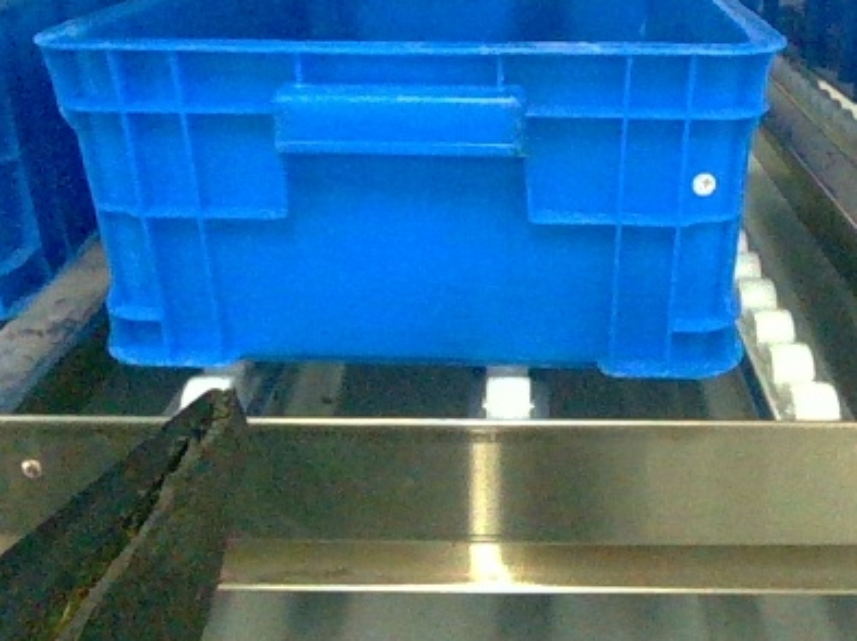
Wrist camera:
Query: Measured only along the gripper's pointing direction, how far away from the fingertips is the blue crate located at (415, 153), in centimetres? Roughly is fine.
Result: 25 centimetres
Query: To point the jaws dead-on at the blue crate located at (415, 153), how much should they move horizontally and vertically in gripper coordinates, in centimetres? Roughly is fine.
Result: 5 centimetres left / 8 centimetres down
